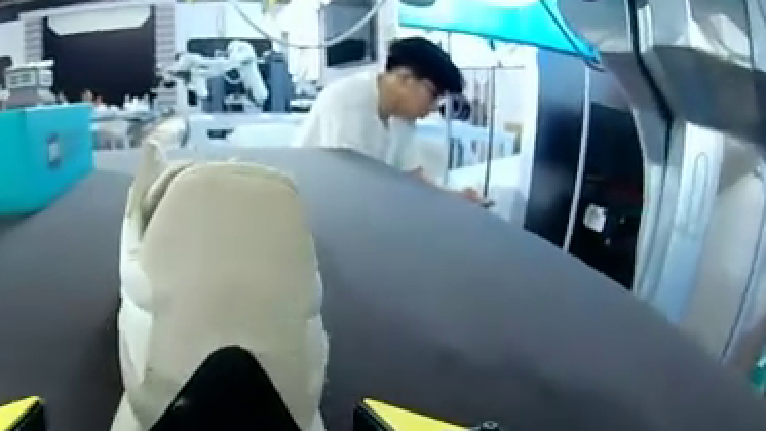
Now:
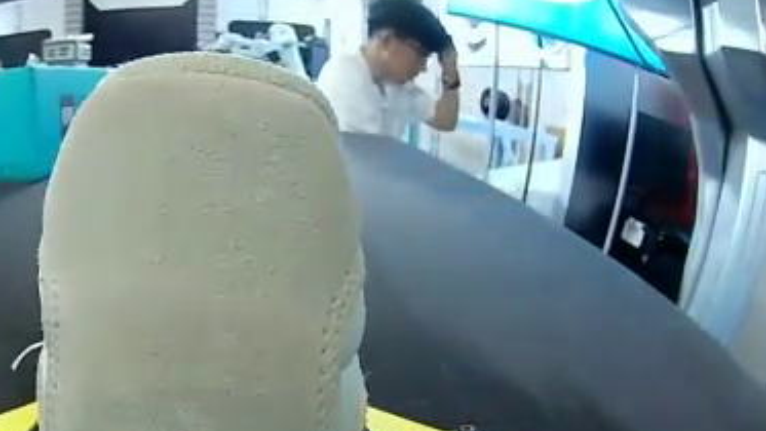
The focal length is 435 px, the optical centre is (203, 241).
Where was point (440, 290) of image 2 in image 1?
[392, 286]
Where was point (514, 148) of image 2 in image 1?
[474, 148]
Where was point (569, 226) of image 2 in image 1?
[530, 224]
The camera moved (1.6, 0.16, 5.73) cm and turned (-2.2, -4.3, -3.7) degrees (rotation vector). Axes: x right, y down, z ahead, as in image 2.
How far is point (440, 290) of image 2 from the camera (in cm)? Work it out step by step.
Match in image 1: (392, 286)
Lens distortion: too large to triangulate
Depth ≈ 25.6 cm
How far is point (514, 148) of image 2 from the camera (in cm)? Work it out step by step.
Match in image 1: (474, 148)
Lens distortion: too large to triangulate
Depth ≈ 210.0 cm
